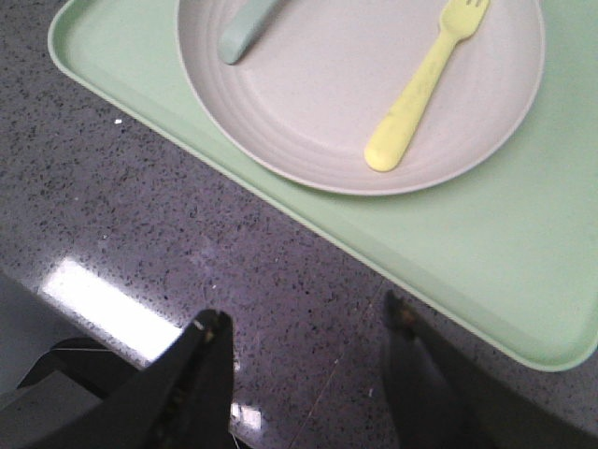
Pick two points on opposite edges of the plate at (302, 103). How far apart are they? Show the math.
Real span ≈ 19.4 cm
Edges: (197, 97), (533, 97)
Span in the image = 533 - 197 = 336 px
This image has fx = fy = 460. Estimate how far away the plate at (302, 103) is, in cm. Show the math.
Distance from the camera = focal length · real span / span in the image = 460 · 19.4 / 336 = 26.6 cm
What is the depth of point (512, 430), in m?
0.063
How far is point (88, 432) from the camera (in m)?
0.065
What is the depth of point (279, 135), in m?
0.287
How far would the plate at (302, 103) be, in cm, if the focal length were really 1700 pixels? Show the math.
Distance from the camera = focal length · real span / span in the image = 1700 · 19.4 / 336 = 98.2 cm
